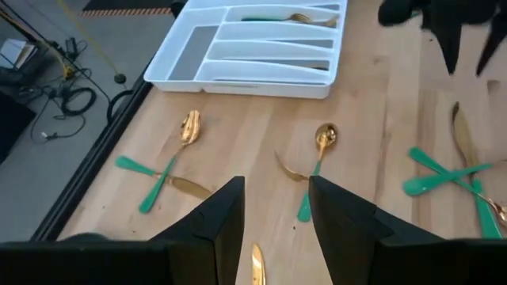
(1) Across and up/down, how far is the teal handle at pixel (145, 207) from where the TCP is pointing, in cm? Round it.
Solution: I'd say 20 cm to the left and 19 cm down.
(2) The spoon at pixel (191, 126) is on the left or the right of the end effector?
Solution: Left.
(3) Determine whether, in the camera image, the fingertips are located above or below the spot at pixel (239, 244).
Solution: The fingertips appear above the spot at pixel (239, 244) in the camera image.
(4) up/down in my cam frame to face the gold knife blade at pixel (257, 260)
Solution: Camera frame says down.
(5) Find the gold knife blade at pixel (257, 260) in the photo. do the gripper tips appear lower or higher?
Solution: In the photo, the gripper tips appear higher than the gold knife blade at pixel (257, 260).
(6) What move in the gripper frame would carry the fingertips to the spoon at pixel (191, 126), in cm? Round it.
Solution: The TCP reaches the spoon at pixel (191, 126) after a tool-frame translation of 13 cm to the left, 7 cm down and 36 cm forward.
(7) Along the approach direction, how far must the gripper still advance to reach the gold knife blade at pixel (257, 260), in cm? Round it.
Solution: Close to 18 cm.
